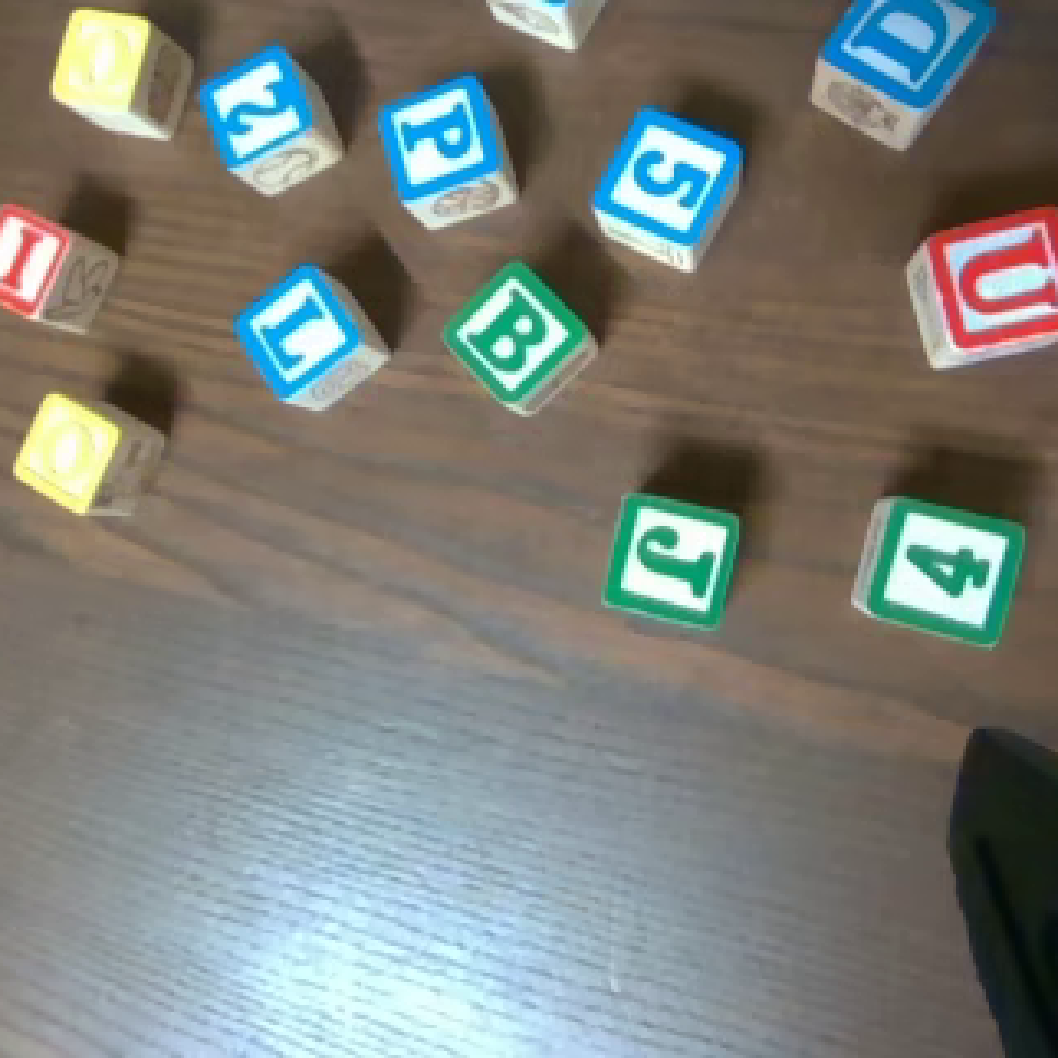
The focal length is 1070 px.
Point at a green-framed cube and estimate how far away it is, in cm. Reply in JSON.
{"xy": [681, 537], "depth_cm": 27.4}
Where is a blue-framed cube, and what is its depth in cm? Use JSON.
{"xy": [905, 41], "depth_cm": 26.3}
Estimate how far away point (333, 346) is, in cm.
30.6
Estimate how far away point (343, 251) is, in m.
0.34
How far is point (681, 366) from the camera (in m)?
0.30
